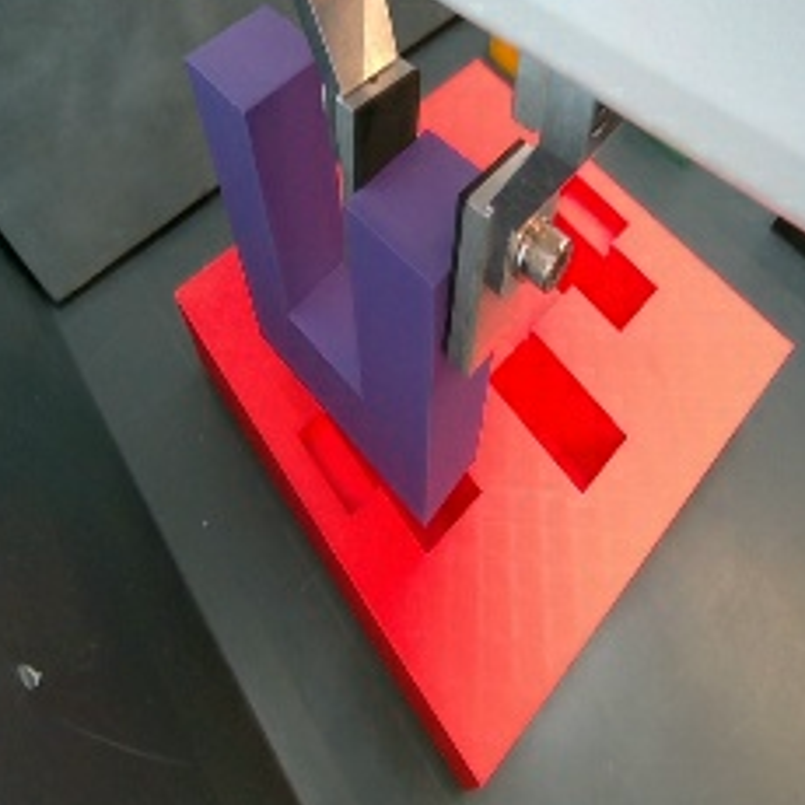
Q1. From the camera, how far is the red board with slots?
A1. 10.5 inches.

